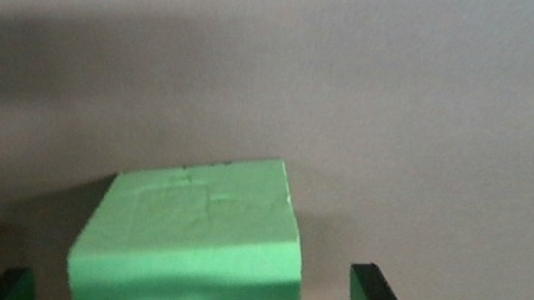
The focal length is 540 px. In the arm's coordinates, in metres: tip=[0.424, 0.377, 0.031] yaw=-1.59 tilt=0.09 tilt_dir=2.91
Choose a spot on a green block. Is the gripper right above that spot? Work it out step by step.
Green block: pixel (187, 285)
Going straight down, the gripper lands at: (193, 272)
Gap right in the image ~ 0.002 m
Gap up in the image ~ 0.016 m (as if seen from straight overhead; perspective puts the point's pixel below the landing spot)
Image right, in the arm's axes = (cos(yaw), sin(yaw)) = (cos(-1.59), sin(-1.59)) = (-0.019, -1.000)
Image up, in the arm's axes = (-sin(yaw), cos(yaw)) = (1.000, -0.019)
Move = gap right * image right + gap up * image up = 0.002 * (-0.019, -1.000) + 0.016 * (1.000, -0.019) = (0.016, -0.002) m
Goal = tip + move = (0.424, 0.377) + (0.016, -0.002) = (0.440, 0.375) m
Length of the move = sqrt(0.016**2 + (-0.002)**2) = 0.016 m
Lined up (within 0.02 m)? 0.016 < 0.02, so yes
